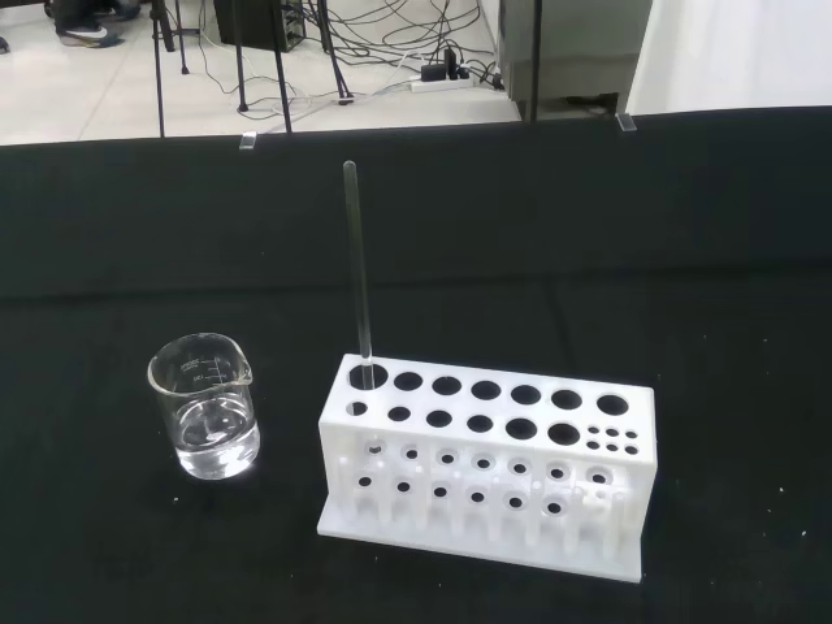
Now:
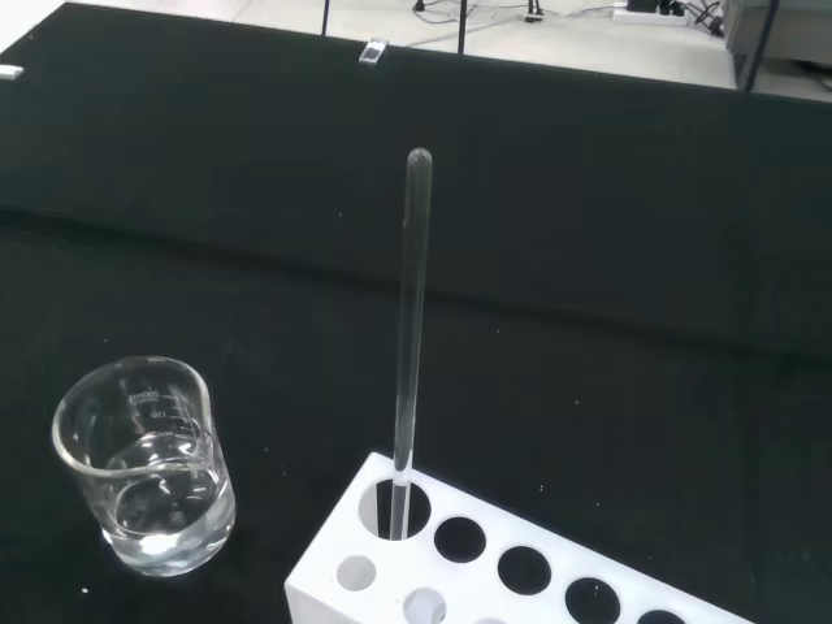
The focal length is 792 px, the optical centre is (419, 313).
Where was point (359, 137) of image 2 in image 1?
[258, 200]
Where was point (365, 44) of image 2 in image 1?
[241, 136]
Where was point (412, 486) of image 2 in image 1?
[374, 365]
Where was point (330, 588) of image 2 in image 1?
[345, 417]
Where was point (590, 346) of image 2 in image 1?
[456, 295]
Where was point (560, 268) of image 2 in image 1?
[424, 254]
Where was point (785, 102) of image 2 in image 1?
[545, 123]
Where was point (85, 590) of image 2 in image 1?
[176, 499]
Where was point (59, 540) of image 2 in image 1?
[145, 478]
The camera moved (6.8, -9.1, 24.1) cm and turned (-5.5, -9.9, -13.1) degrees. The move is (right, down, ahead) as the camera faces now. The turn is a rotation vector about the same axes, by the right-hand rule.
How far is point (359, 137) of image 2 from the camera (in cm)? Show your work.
Match in image 1: (258, 200)
Lens distortion: small
Corrected for the turn = (258, 200) rotated by (5.5, 9.9, 13.1) degrees = (433, 106)
Disparity in x = 433 - 359 = 74 px
Pixels from centre = 433 - 419 = 14 px
Depth = (focal length * move right - pixels from centre * move ahead) / disparity = (792 * 6.8 - 14 * 24.1) / 74 = (5385.6 - 337.4) / 74 = 5048.2 / 74 = 68.2 cm
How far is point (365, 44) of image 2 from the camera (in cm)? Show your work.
Match in image 1: (241, 136)
Lens distortion: small
Corrected for the turn = (241, 136) rotated by (5.5, 9.9, 13.1) degrees = (430, 38)
Disparity in x = 430 - 365 = 65 px
Pixels from centre = 430 - 419 = 11 px
Depth = (focal length * move right - pixels from centre * move ahead) / disparity = (792 * 6.8 - 11 * 24.1) / 65 = (5385.6 - 265.1) / 65 = 5120.5 / 65 = 78.8 cm
